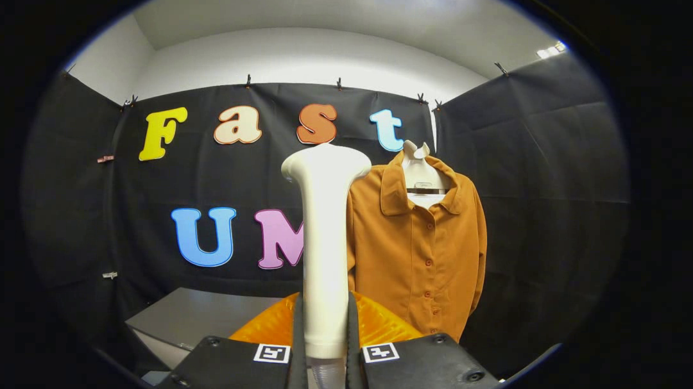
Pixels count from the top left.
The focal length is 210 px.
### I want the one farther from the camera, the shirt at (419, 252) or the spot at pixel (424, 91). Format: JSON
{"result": "spot at pixel (424, 91)"}

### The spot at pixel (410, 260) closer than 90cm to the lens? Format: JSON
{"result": true}

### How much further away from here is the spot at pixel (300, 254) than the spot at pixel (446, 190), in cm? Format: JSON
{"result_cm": 39.9}

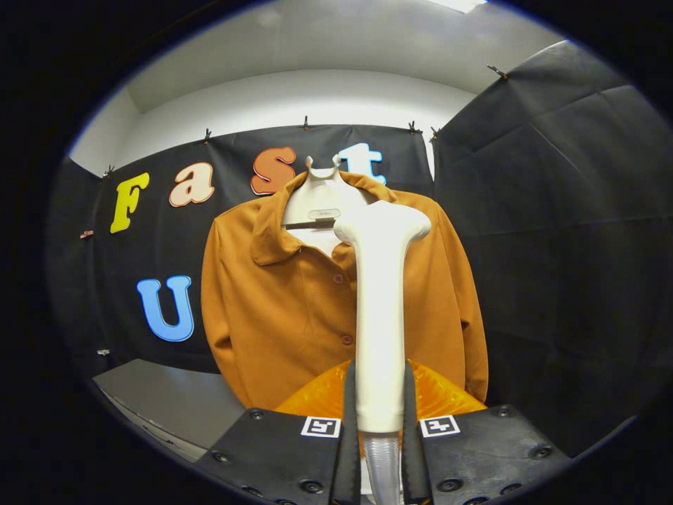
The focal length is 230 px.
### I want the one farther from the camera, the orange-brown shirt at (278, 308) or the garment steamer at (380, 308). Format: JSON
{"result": "orange-brown shirt"}

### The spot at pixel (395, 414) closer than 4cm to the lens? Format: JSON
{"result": false}

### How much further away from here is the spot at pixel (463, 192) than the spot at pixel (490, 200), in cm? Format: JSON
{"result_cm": 17.4}

